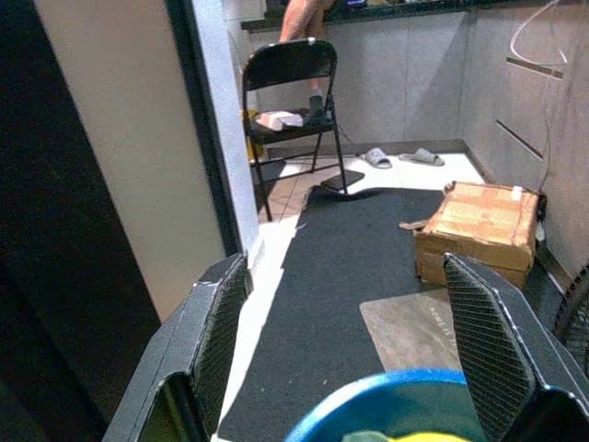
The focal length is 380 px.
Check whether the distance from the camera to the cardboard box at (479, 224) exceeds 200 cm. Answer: nope
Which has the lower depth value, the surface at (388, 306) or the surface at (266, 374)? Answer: surface at (266, 374)
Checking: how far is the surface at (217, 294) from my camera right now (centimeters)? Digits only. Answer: 8
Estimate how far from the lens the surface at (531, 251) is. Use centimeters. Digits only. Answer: 98
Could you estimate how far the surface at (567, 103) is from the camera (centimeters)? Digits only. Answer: 104
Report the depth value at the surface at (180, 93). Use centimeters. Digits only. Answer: 91
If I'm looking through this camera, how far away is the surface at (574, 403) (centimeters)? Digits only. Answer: 6
